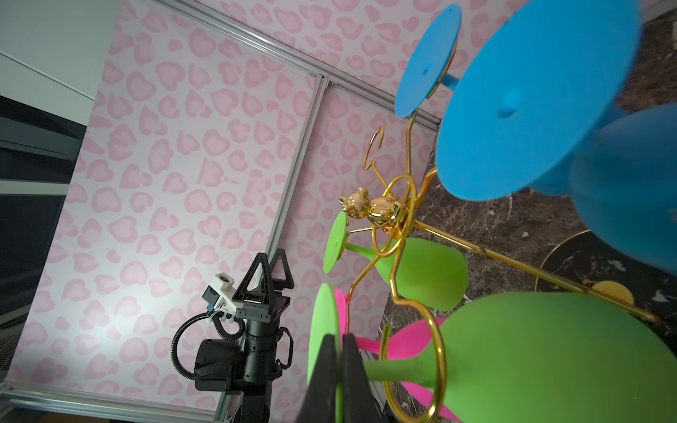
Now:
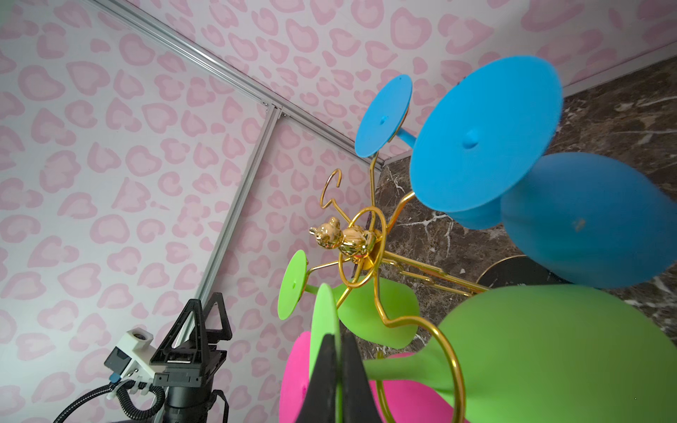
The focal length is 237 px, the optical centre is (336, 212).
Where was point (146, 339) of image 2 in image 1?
[229, 282]
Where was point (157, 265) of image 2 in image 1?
[233, 230]
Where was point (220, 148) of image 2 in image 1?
[275, 124]
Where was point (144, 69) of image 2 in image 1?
[209, 59]
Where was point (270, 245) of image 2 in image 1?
[324, 213]
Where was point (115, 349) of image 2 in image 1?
[209, 287]
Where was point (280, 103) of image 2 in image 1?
[327, 71]
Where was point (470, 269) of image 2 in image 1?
[535, 231]
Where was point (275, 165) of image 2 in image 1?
[325, 136]
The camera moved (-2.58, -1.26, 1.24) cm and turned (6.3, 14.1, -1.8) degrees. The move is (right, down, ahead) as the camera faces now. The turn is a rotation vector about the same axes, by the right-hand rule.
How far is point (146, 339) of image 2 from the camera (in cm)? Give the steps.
In image 1: (229, 282)
Lens distortion: small, but non-square pixels can throw off triangulation
Depth by eye ≈ 35.0 cm
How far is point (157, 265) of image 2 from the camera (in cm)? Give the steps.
In image 1: (233, 230)
Lens distortion: small
Corrected for the turn = (233, 230) rotated by (-6.3, -14.1, 1.8) degrees = (150, 257)
Parallax in y = 257 − 265 = -8 px, too small to triangulate
Depth by eye ≈ 59.6 cm
